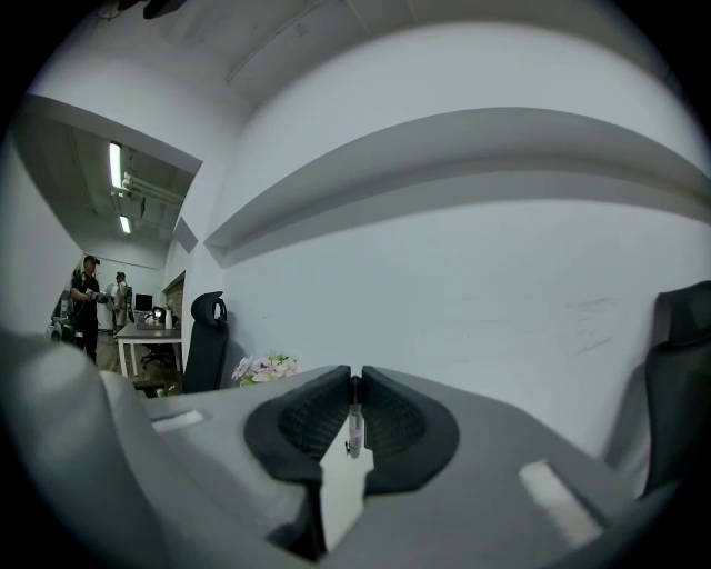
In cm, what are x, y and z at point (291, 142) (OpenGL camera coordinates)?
(-23.6, 50.7, -48.2)

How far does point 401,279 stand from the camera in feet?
1.337

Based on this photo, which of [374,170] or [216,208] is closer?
[374,170]

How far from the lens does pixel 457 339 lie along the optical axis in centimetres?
33.0

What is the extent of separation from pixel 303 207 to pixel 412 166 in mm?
419

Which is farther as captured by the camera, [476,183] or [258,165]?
[258,165]

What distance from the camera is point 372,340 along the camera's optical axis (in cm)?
42.1

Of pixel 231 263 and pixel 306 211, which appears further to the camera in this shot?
pixel 231 263

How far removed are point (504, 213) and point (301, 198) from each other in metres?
0.624

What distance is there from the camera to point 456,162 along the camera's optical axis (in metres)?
0.368

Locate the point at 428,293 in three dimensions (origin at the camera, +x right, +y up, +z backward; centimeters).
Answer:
(16.7, -2.6, -37.4)

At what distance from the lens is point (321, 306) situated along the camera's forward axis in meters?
0.511

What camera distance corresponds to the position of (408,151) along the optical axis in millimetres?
364

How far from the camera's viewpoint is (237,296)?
0.781 metres

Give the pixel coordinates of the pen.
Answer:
(352, 429)

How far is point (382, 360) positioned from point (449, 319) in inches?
7.53

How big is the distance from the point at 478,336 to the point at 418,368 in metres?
0.155

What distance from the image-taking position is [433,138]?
313 mm
